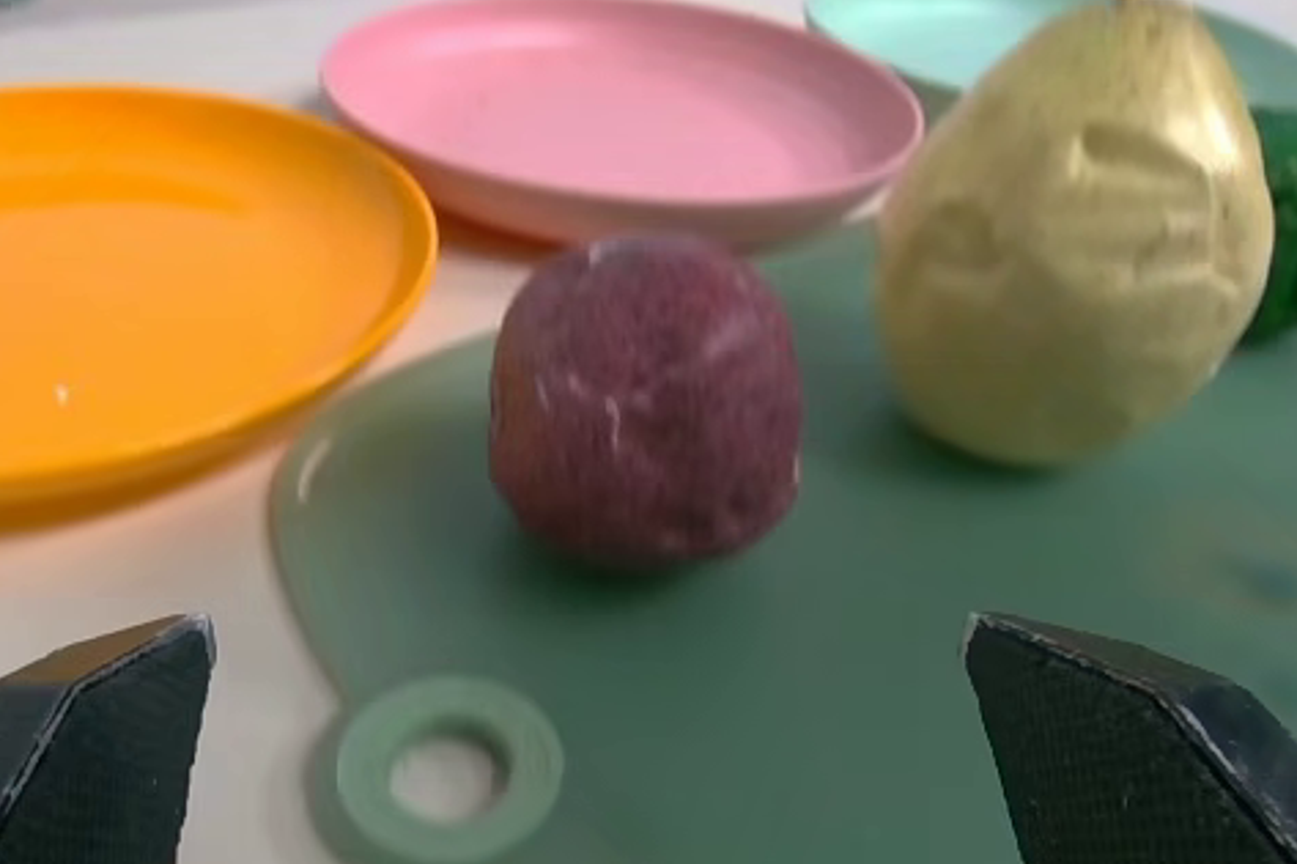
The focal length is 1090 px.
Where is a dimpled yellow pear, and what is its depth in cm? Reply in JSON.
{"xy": [1079, 226], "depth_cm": 18.5}
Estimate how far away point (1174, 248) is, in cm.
18.5
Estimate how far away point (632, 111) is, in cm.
39.0
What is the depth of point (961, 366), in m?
0.205
